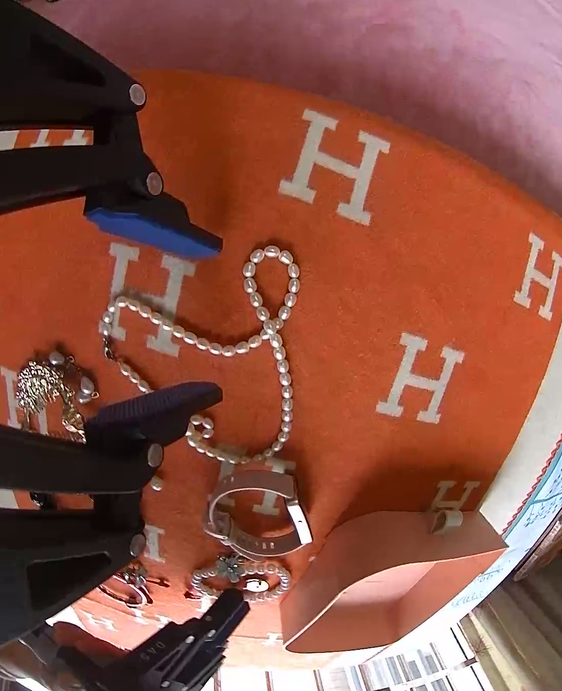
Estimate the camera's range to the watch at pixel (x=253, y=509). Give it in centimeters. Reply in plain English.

About 17.9 cm.

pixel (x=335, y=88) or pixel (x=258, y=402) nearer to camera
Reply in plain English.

pixel (x=258, y=402)

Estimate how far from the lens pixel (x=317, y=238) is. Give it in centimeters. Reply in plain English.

Its depth is about 13.7 cm.

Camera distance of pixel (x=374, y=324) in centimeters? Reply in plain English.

The camera is 15.0 cm from pixel (x=374, y=324).

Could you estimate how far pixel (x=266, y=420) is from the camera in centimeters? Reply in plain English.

Maybe 16.0 cm.

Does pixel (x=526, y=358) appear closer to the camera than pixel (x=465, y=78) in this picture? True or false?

true

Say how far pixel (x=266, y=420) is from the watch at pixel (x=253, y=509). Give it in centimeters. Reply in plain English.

About 6.7 cm apart.

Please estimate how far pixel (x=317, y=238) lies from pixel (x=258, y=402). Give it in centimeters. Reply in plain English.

About 8.4 cm apart.

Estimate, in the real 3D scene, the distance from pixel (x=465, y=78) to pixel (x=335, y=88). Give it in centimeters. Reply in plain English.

They're about 16.7 cm apart.

